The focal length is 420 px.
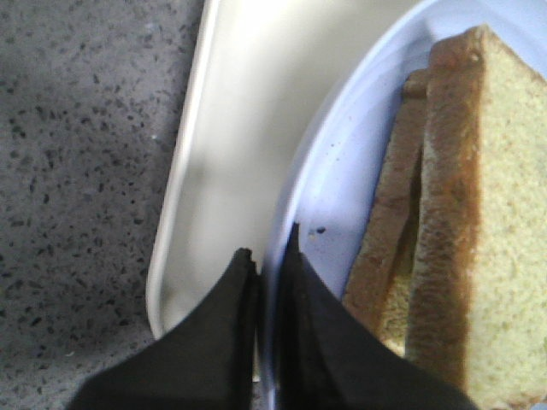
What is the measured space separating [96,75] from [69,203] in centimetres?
4.1

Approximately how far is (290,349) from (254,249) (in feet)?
0.245

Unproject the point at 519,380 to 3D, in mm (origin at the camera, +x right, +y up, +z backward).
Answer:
(78, -62, -134)

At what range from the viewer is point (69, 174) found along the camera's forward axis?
13.0cm

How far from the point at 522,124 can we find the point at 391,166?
4.5 cm

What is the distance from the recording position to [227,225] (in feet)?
0.525

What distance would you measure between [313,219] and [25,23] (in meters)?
0.108

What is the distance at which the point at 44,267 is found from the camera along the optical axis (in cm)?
12.7

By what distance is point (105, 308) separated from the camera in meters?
0.137

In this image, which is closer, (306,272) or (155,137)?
(306,272)

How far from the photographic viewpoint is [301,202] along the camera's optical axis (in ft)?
0.477

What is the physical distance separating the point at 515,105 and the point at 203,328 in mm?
126

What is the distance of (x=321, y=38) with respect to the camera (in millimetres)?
182

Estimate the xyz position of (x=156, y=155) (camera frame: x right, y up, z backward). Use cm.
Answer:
(-4.0, 1.1, -14.5)

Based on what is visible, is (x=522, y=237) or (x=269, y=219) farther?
(x=269, y=219)

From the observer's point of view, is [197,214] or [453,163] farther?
[197,214]

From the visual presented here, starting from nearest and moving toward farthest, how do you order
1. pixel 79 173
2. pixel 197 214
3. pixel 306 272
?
pixel 306 272
pixel 79 173
pixel 197 214

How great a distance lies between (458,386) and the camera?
119mm

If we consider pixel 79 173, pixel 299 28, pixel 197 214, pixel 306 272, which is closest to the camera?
pixel 306 272

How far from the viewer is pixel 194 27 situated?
0.494 ft

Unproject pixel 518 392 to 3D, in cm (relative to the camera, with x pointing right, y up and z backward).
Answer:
(7.7, -6.5, -13.3)

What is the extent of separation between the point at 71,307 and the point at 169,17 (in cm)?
10.0

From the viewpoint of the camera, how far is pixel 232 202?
0.526ft
